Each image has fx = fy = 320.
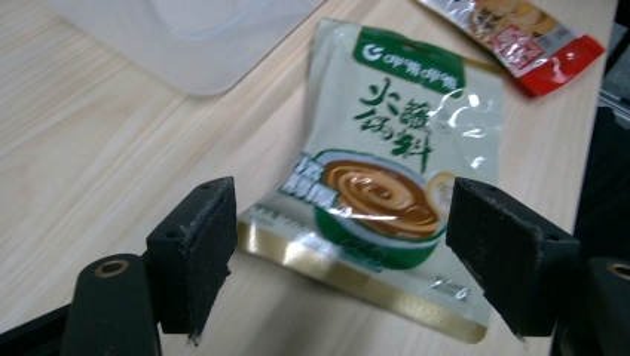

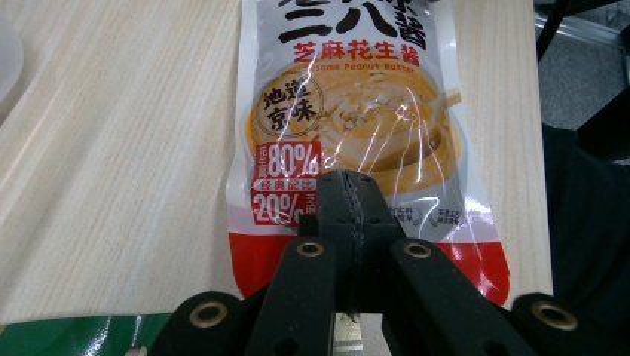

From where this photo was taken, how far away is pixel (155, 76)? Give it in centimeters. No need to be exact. 12
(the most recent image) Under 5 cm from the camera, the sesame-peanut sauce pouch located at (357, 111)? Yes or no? No.
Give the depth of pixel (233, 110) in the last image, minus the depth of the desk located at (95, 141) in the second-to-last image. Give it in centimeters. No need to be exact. -4
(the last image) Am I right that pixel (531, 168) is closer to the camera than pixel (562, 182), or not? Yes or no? Yes.
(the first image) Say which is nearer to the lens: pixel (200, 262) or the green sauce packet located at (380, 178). pixel (200, 262)
